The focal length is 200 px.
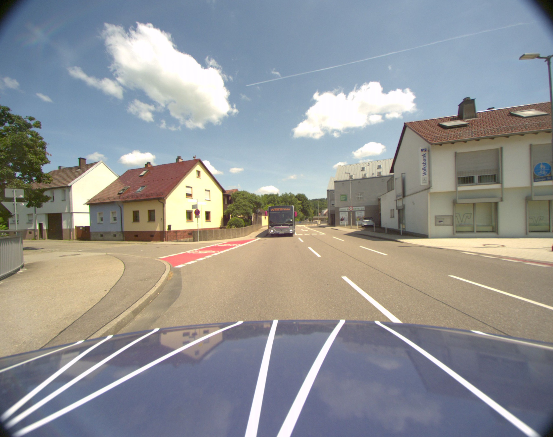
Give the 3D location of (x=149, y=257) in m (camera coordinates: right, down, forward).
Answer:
(-6.71, 2.05, 10.33)

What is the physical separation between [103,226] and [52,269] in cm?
1933

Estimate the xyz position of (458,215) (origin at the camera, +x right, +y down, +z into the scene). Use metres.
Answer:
(11.87, -0.15, 13.00)

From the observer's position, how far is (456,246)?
10.7m

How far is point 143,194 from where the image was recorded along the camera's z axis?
2067 cm

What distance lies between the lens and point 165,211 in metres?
19.3

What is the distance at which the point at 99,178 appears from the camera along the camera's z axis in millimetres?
27096

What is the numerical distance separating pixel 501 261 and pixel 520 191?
831 cm

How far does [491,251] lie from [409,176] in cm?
948

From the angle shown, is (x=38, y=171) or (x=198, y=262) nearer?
(x=198, y=262)

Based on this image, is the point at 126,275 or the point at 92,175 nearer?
the point at 126,275

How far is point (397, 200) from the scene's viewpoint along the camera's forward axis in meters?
19.8

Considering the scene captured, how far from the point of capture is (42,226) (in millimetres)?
27488

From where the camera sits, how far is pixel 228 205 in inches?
1198

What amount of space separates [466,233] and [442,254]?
6270 mm

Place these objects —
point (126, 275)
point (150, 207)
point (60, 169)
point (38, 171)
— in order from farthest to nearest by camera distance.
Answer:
point (60, 169) > point (150, 207) > point (38, 171) > point (126, 275)

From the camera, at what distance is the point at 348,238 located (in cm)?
1687

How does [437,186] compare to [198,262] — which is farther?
[437,186]

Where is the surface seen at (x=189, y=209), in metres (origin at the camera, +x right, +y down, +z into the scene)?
(-9.76, -0.94, 22.05)

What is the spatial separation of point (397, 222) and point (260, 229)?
17.6m

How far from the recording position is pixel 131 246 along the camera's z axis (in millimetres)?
17285

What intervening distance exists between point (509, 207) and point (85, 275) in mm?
20849

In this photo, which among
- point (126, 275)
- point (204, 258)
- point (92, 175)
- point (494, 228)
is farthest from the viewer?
point (92, 175)
